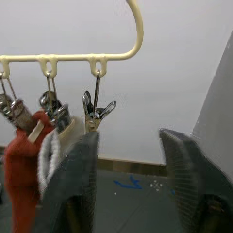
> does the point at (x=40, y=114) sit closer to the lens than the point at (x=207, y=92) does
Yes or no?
Yes.
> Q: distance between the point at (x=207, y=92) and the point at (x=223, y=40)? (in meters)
Approximately 0.238 meters.
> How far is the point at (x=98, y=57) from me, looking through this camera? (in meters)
Approximately 0.189 meters.
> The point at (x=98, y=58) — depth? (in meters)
Approximately 0.190 meters.
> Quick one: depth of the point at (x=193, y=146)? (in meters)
Approximately 0.080 meters.
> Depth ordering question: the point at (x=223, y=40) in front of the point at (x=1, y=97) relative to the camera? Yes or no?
No.
